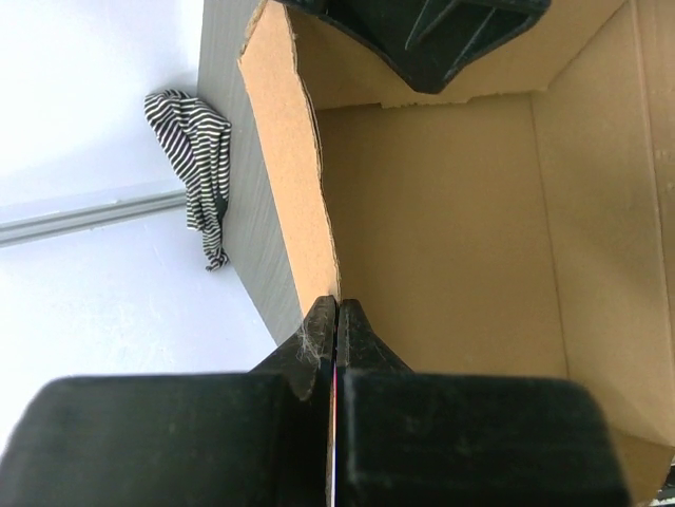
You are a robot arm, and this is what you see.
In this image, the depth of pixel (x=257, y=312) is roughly 74.3 cm.
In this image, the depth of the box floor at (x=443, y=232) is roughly 22.5 cm.
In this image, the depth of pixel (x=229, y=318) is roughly 77.9 cm.
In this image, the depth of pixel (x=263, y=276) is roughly 67.5 cm.
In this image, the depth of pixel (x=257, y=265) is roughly 68.0 cm.
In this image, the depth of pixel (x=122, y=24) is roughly 57.0 cm.
